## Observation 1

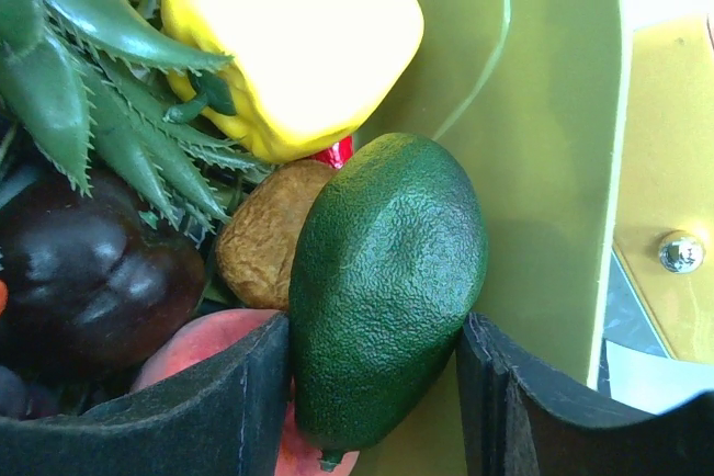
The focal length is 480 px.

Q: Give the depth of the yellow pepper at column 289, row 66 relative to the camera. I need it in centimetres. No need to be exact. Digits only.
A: 15
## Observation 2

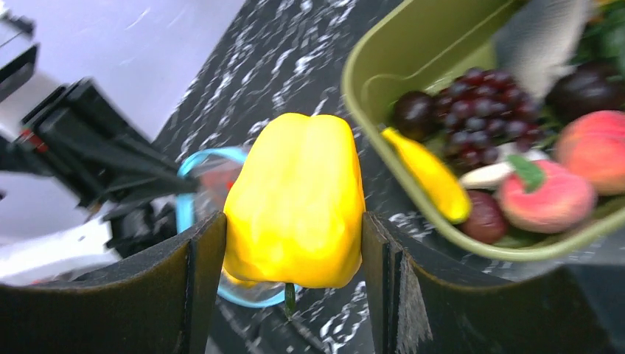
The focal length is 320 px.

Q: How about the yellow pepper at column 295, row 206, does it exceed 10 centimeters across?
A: no
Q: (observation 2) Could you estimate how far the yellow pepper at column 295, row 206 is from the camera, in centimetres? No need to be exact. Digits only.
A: 14
